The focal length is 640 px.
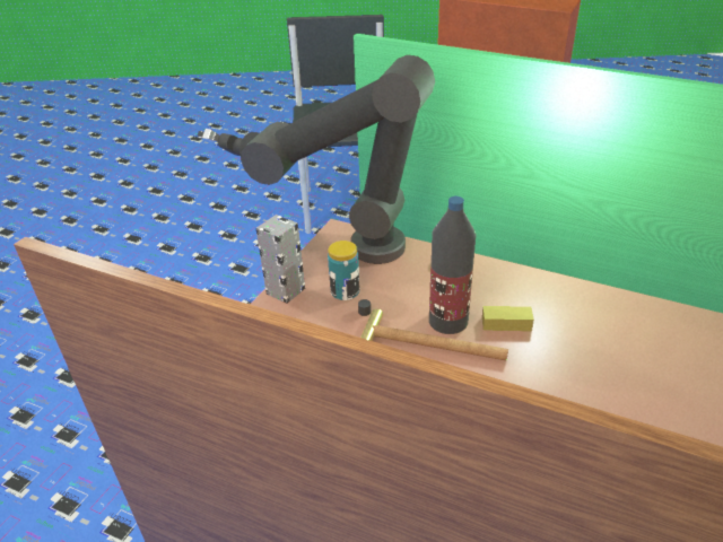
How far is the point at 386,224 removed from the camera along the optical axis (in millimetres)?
1514

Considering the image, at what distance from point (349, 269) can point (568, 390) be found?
52.8cm

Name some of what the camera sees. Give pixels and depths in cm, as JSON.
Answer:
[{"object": "hammer", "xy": [428, 339], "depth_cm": 133.5}, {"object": "box", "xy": [280, 258], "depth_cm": 140.1}, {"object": "block", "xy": [507, 318], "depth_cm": 136.1}, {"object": "jar", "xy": [343, 270], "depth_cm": 142.2}]

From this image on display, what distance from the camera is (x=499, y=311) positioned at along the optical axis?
1.382m

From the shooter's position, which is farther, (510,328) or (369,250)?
(369,250)

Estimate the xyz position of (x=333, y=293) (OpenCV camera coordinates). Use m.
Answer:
(-0.063, 0.050, 1.475)

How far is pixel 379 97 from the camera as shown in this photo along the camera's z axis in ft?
4.365

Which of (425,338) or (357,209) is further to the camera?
(357,209)

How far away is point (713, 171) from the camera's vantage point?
4.694 feet

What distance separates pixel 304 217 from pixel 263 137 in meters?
1.485

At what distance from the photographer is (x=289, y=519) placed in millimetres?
1019

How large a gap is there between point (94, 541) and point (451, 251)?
51.92 inches

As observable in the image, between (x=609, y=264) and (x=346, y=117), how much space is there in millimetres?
825

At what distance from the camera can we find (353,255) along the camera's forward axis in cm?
141.4

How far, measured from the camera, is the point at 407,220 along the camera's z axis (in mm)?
1908

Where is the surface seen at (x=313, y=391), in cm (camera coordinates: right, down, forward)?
(-5.9, 14.8, 79.3)

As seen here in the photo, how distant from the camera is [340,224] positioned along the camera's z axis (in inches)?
68.48

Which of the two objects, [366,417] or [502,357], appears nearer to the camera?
[366,417]
